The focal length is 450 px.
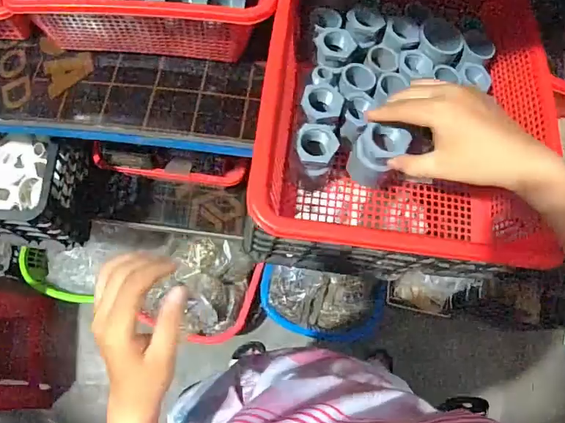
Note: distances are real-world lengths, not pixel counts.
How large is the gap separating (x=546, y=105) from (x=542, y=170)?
0.146 meters

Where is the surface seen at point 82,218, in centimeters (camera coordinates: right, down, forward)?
(-37.4, 1.0, 78.7)

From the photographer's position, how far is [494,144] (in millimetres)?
283

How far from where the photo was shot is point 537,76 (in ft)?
1.285

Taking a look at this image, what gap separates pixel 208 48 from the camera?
455 millimetres

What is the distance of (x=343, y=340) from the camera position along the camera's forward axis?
3.984 ft

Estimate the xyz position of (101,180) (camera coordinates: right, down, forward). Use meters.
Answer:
(-0.346, -0.062, 0.814)

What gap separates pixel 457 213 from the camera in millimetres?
449

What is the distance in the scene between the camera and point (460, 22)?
1.418ft

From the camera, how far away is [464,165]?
297 mm

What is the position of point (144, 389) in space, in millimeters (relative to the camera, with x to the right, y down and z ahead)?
(-94, 120, 279)

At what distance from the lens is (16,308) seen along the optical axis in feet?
3.396

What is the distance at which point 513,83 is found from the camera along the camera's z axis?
1.370ft
